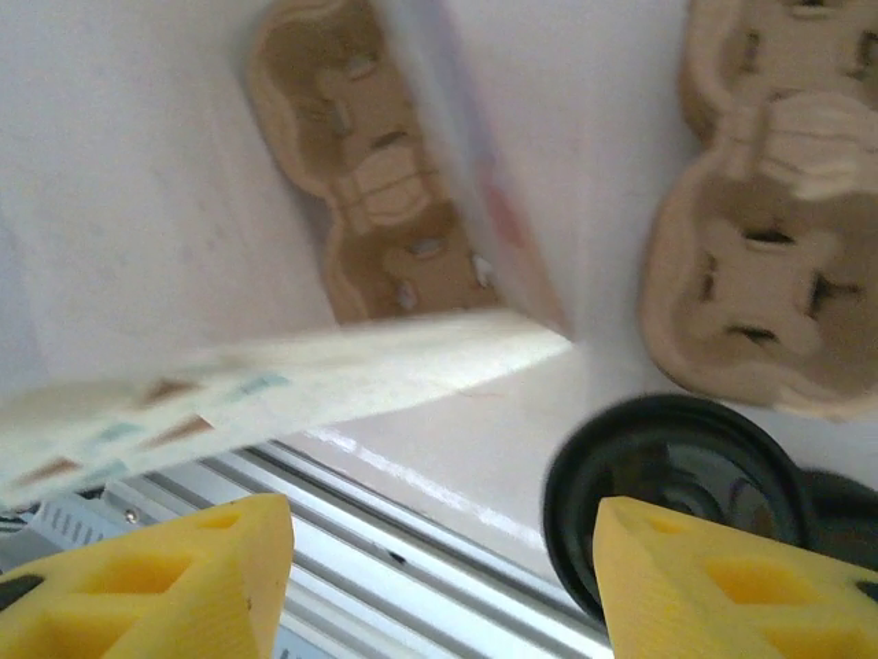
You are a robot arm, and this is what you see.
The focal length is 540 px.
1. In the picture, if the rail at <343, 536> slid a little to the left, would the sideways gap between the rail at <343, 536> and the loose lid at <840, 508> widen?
yes
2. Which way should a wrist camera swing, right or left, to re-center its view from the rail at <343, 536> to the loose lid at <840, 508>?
right
